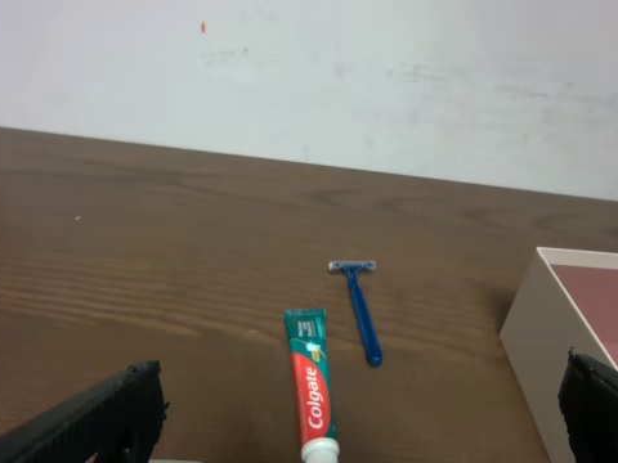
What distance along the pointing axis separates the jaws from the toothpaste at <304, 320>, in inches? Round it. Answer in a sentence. Measured along the approach axis, the fingertips are short of the toothpaste at <304, 320> by 8 in.
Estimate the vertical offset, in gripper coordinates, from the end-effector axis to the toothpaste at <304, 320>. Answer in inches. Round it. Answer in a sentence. The up/down offset of the toothpaste at <304, 320> from the tool axis, in the tool frame, is 5 in down.
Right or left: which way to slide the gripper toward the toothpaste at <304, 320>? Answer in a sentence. To reach the toothpaste at <304, 320>, the hand has to go left.
